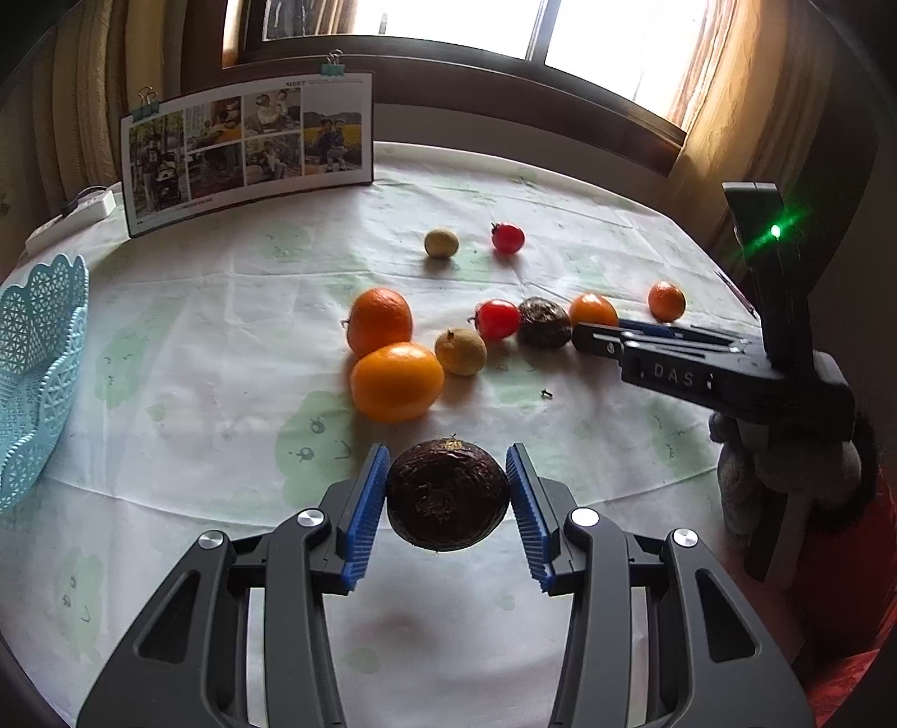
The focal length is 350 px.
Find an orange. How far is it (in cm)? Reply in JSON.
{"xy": [397, 382], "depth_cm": 14.5}
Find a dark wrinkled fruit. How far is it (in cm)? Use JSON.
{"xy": [543, 320], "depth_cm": 21.0}
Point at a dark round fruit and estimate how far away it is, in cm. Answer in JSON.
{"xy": [447, 489], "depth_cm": 10.1}
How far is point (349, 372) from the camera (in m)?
0.180
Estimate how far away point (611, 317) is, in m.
0.212
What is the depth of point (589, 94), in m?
0.634
